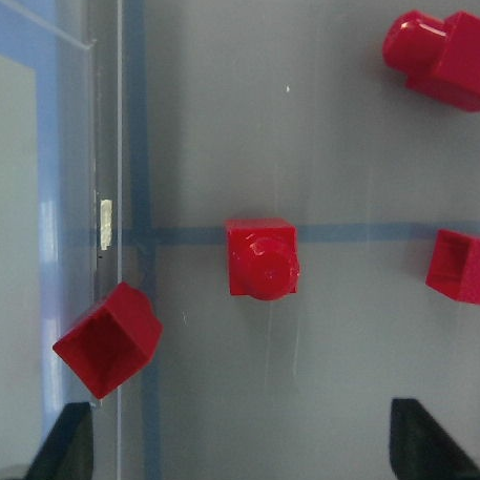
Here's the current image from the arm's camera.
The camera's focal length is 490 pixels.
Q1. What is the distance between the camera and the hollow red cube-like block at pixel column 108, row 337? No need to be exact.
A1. 213 mm

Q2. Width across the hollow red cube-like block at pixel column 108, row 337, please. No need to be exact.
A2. 33 mm

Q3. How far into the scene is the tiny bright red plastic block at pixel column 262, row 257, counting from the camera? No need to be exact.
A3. 208 mm

